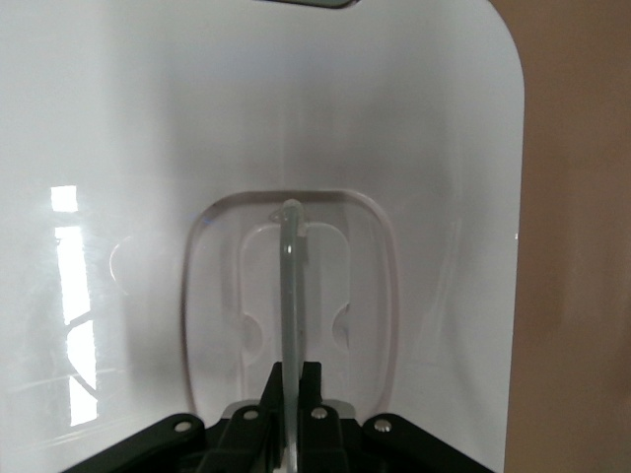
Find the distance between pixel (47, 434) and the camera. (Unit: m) 0.204 metres
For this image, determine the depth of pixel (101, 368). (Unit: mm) 206 millimetres
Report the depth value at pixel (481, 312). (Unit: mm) 293 millimetres
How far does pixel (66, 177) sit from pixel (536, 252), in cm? 38.8 centimetres
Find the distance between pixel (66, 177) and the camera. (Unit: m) 0.193 metres
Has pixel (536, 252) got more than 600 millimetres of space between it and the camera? no
